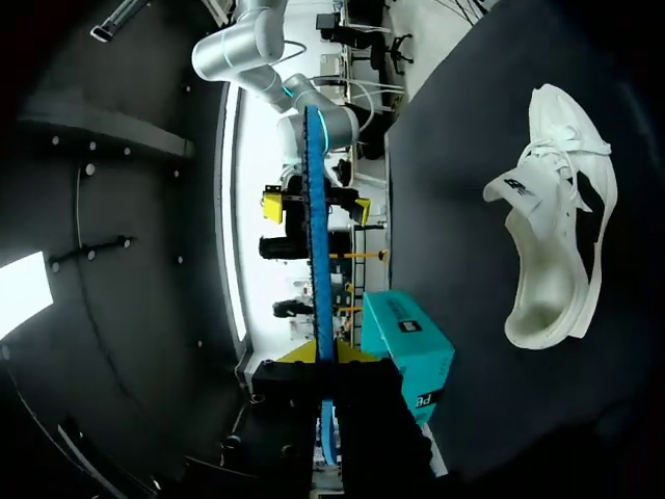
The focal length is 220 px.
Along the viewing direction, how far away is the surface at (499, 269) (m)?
~0.3 meters
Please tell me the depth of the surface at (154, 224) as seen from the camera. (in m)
~2.2 meters
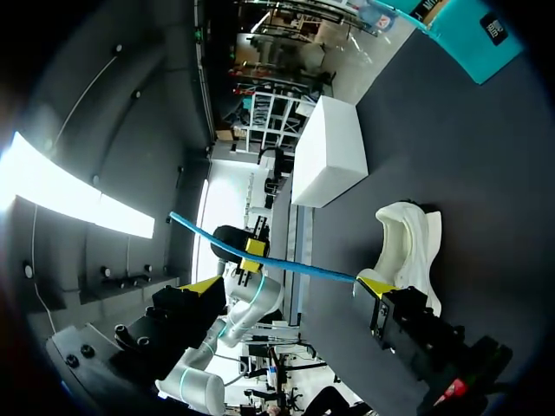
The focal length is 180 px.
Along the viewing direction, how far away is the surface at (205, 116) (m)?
~3.9 meters
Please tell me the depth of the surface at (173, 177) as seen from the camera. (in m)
~4.0 meters
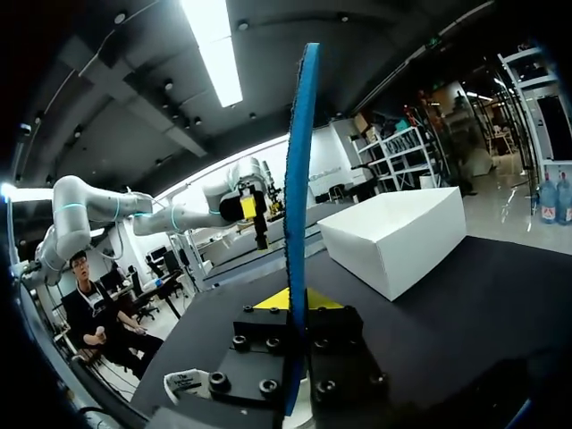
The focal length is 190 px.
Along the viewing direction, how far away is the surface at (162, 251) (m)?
~4.1 meters
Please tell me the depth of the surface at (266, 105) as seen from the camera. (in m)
~3.9 meters
